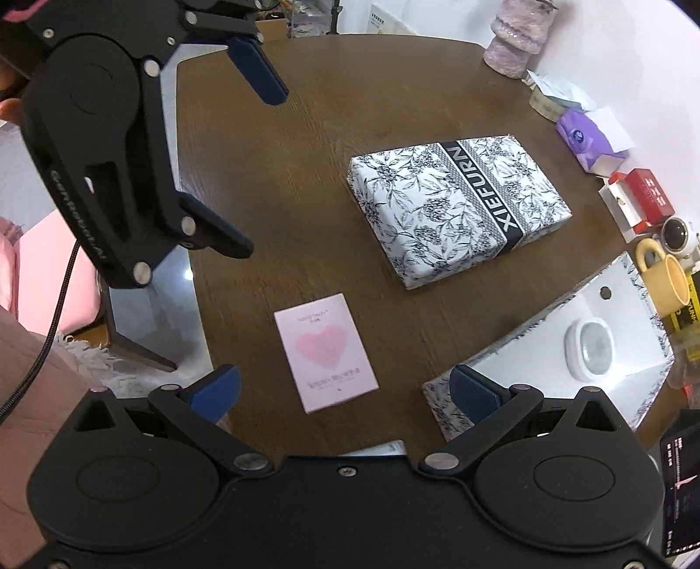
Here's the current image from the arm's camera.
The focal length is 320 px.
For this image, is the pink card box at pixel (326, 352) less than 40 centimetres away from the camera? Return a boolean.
True
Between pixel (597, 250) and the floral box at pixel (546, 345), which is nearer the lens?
The floral box at pixel (546, 345)
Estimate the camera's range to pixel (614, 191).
~41 centimetres
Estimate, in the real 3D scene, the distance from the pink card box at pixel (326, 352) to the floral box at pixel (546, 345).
~25 centimetres
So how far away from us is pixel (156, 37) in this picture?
~8 centimetres
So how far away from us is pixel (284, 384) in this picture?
~28 centimetres
